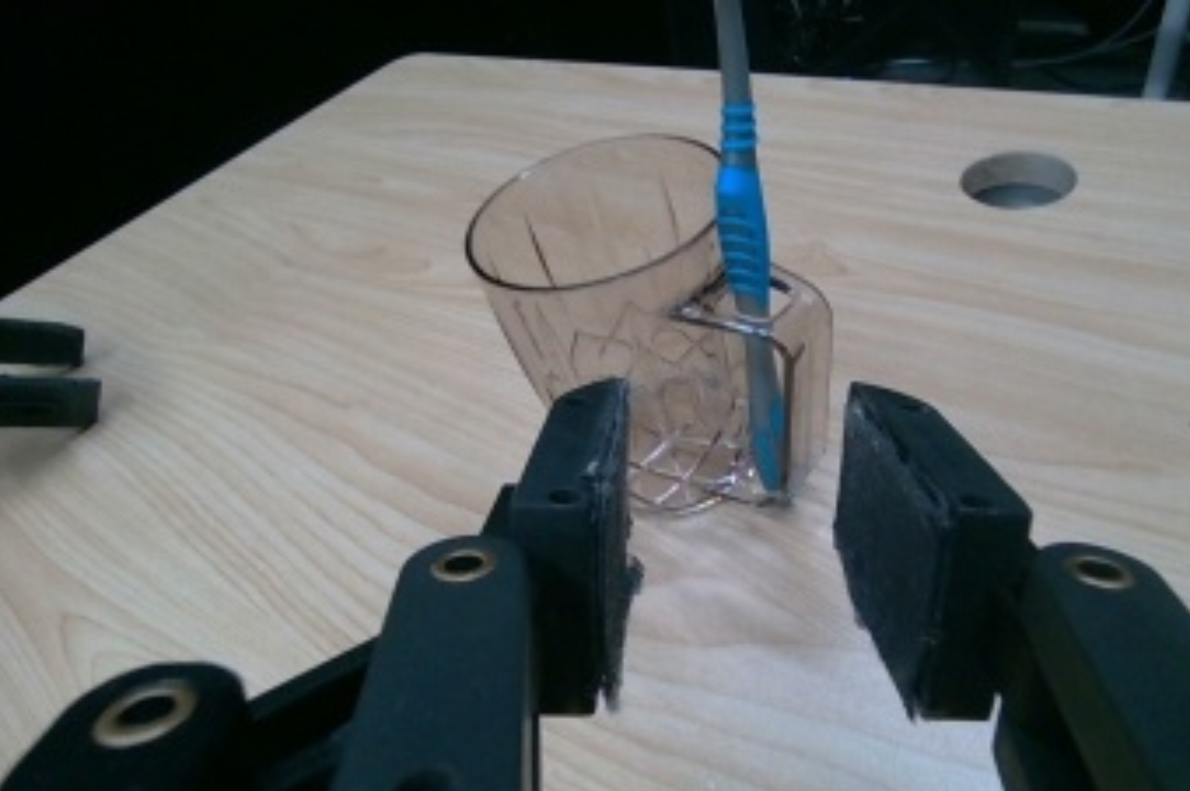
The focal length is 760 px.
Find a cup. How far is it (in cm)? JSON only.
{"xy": [589, 243], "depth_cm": 26.0}
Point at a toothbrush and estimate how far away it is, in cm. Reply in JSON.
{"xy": [740, 187], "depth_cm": 17.5}
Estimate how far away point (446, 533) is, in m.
0.274
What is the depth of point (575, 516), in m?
0.074
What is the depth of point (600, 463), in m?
0.083
